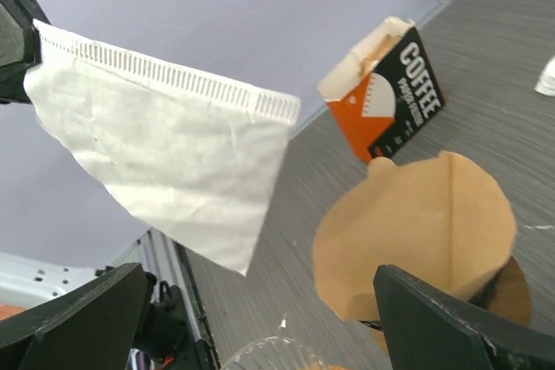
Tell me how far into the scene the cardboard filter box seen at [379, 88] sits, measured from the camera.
496 millimeters

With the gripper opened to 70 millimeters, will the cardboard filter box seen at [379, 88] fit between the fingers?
no

